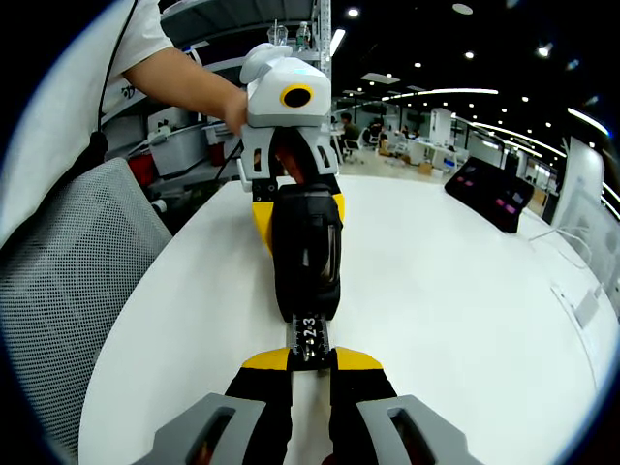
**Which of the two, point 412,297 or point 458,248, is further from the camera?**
point 458,248

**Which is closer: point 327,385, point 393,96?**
point 327,385

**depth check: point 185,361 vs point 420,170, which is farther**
point 420,170

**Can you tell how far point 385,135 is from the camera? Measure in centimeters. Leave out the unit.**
415.0

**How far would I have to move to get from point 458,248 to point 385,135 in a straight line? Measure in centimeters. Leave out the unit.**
497.3

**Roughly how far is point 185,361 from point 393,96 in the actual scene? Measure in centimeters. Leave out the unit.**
593.2

